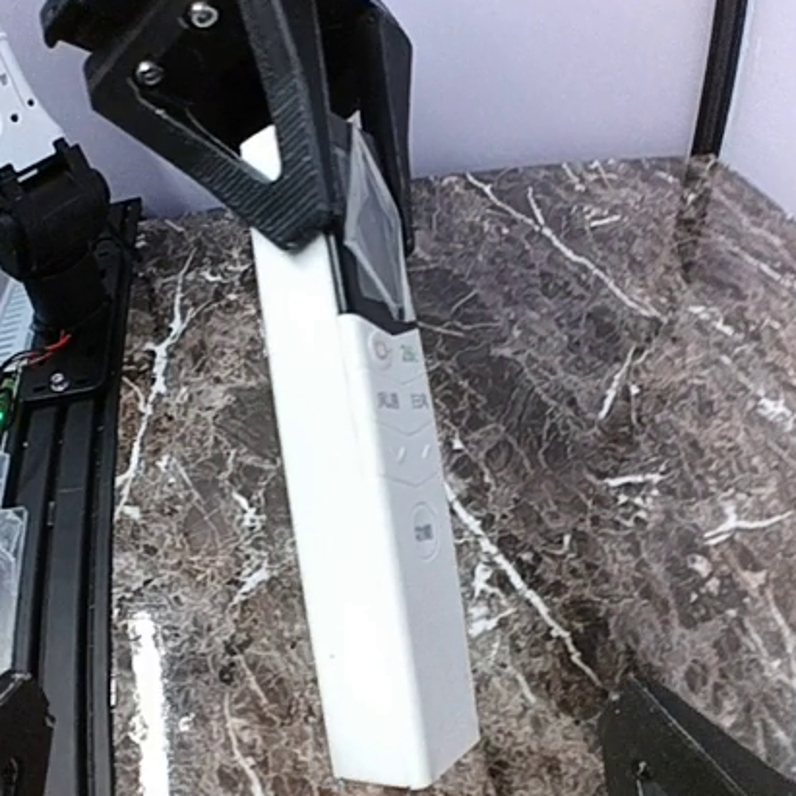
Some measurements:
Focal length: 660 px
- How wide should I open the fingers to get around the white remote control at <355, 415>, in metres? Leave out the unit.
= 0.033
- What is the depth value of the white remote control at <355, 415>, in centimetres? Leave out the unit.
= 13.1
